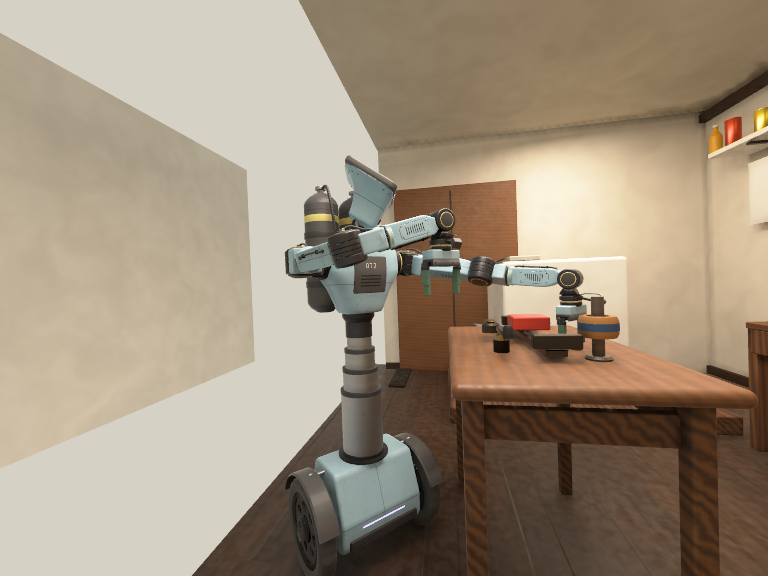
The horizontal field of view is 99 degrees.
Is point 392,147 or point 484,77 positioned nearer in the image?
point 484,77

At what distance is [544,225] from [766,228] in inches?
66.08

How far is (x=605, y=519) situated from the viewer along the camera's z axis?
1398 mm

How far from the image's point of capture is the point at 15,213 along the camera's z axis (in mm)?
2106

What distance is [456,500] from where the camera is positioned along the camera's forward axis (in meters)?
1.554

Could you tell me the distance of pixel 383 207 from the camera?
1.221m

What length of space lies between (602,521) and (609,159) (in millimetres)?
3476

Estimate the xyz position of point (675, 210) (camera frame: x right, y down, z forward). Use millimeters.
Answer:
(3004, -799, 3382)

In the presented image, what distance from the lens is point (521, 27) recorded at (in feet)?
6.964

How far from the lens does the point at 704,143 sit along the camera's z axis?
3.322m

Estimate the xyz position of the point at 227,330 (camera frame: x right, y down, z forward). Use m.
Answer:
(-1.955, 0.531, 4.099)

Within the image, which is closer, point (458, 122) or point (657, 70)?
point (657, 70)

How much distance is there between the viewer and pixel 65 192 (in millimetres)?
2389

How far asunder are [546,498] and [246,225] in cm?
444.7

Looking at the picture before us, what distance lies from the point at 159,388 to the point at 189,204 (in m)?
1.909

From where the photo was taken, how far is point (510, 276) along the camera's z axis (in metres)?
1.183

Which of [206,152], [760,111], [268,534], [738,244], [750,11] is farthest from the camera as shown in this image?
[206,152]

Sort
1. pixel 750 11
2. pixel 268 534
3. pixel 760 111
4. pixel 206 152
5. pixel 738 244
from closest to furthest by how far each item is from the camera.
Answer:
1. pixel 268 534
2. pixel 750 11
3. pixel 760 111
4. pixel 738 244
5. pixel 206 152

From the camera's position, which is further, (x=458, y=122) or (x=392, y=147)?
(x=392, y=147)

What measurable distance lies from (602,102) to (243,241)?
4.357 m

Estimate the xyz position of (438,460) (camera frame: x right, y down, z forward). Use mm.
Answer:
(316, 1002, 1906)

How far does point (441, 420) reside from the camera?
2.451 metres

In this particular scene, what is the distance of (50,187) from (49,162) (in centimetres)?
17.5
